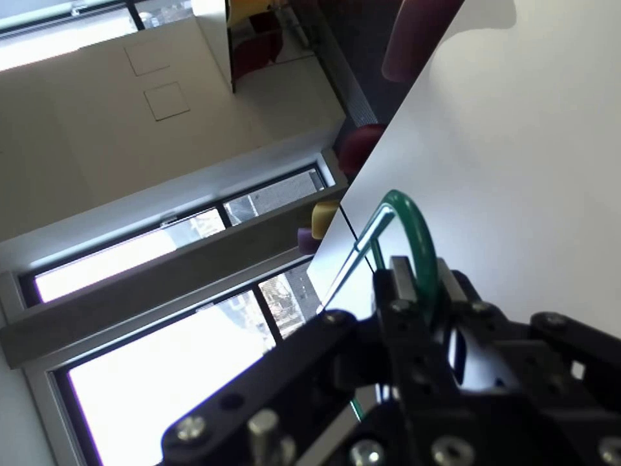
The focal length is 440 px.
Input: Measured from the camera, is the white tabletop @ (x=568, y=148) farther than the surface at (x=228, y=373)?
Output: Nope
